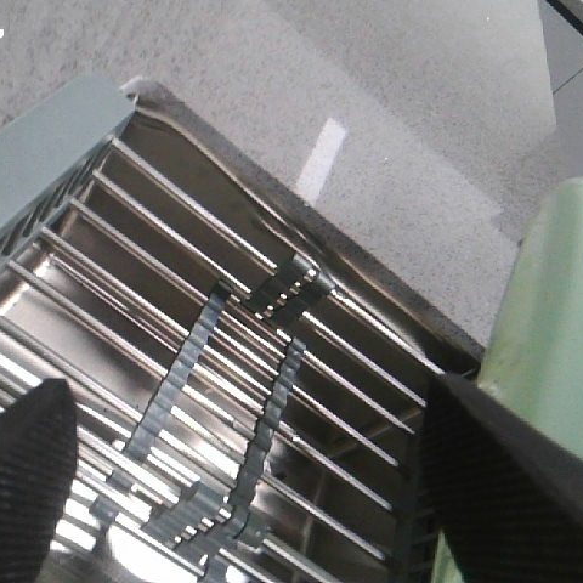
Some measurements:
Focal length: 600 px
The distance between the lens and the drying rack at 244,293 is 44.1 centimetres.
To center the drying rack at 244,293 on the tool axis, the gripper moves 0.2 centimetres left and 10.7 centimetres down.
